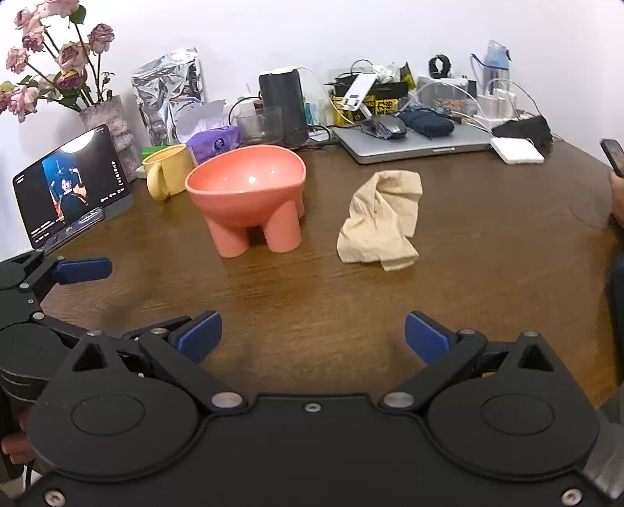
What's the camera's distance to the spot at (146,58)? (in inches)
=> 22.8
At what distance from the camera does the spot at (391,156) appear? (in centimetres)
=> 47.1
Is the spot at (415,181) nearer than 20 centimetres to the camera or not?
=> No.
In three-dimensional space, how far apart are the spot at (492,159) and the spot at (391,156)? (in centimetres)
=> 19.9
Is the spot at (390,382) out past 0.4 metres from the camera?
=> No.
